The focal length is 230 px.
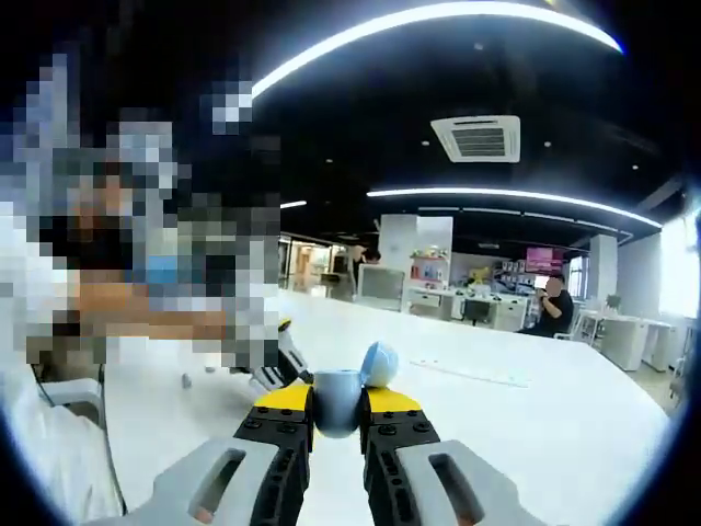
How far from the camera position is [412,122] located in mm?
2051

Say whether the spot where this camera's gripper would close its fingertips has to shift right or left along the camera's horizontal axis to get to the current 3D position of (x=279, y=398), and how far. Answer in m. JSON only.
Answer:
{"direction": "left", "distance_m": 0.038}

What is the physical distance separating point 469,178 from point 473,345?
3333 mm

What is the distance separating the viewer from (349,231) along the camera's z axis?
5488mm

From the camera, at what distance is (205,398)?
0.869 ft

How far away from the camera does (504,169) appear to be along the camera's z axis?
7.867 ft

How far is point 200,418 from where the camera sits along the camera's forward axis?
0.717 ft

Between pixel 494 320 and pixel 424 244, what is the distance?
6.610ft

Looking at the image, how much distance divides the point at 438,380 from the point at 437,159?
3163 mm

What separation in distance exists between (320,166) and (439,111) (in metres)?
2.25

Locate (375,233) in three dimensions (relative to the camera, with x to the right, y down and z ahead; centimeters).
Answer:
(80.8, -103.3, 536.3)

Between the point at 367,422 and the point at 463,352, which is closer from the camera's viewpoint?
the point at 367,422

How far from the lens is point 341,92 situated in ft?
5.82

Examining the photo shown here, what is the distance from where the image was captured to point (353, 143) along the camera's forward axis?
2728 mm

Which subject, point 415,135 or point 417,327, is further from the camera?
point 415,135

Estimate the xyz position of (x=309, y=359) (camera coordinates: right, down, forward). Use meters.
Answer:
(-0.069, 0.180, 0.483)

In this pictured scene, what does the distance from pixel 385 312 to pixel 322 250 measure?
4.29m

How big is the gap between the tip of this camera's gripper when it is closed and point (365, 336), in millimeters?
592

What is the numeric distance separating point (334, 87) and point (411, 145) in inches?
50.31

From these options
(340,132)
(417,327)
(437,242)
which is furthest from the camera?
(437,242)

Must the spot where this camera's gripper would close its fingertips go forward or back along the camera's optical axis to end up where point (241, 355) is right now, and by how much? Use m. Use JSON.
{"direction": "forward", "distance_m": 0.106}

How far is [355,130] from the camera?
2.44m

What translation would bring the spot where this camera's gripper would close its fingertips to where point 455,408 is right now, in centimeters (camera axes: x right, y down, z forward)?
(17.7, 16.0, 17.6)

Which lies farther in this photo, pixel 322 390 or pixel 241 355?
pixel 241 355

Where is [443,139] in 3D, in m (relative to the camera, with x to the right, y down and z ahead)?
(1.115, -1.507, 2.019)

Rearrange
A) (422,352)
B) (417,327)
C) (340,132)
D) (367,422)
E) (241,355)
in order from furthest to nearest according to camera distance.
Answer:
(340,132)
(417,327)
(422,352)
(241,355)
(367,422)

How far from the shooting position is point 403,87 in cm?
152.7
